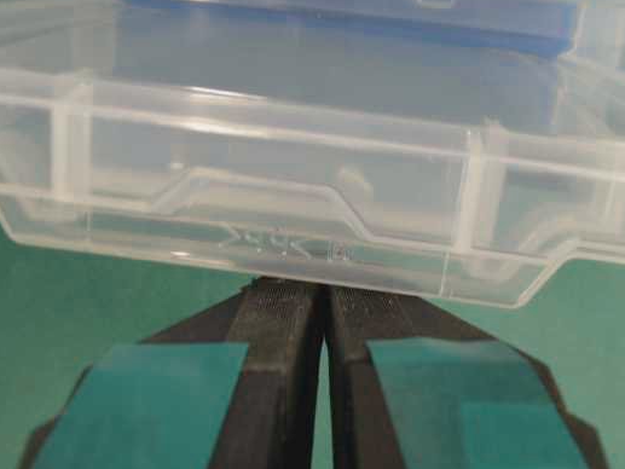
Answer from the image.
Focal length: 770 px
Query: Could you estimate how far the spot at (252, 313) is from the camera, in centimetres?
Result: about 10.6 centimetres
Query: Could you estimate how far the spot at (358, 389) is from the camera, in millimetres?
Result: about 82 millimetres
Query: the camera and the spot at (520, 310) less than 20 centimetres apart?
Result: no
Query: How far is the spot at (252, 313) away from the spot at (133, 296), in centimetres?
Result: about 21.5 centimetres
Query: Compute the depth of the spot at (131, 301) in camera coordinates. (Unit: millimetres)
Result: about 311 millimetres
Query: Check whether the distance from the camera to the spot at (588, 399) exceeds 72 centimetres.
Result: no
